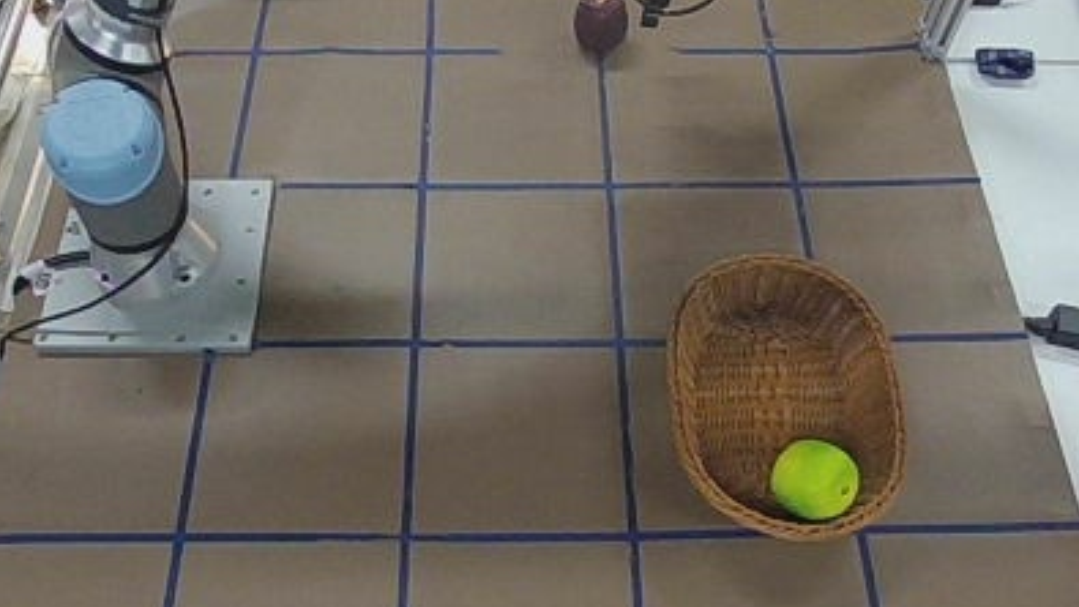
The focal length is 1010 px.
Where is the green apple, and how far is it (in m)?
(815, 479), 0.989 m
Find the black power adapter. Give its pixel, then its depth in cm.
(1077, 329), 125.3 cm
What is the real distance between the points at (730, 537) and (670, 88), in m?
0.658
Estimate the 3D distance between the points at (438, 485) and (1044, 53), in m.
1.153
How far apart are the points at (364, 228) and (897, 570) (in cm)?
73.6
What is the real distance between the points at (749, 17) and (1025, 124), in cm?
42.4
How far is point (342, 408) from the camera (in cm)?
114.3
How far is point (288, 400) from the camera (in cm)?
114.7
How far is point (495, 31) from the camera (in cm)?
144.5
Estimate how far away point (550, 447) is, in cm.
111.4
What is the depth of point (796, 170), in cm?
130.8
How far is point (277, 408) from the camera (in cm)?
114.5
